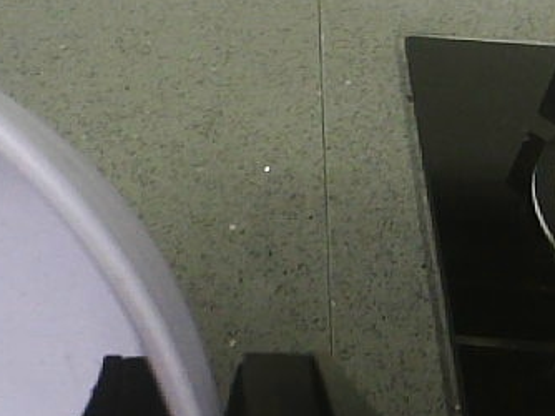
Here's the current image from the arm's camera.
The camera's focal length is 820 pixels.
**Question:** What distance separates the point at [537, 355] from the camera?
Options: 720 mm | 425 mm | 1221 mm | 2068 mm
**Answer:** 425 mm

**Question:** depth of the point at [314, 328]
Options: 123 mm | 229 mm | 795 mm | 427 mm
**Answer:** 427 mm

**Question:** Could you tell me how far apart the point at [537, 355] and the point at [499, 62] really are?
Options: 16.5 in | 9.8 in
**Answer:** 9.8 in

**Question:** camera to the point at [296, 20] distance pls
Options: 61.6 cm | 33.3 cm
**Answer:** 61.6 cm

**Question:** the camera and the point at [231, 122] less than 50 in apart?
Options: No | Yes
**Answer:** Yes

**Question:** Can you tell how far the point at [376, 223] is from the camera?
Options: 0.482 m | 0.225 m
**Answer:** 0.482 m

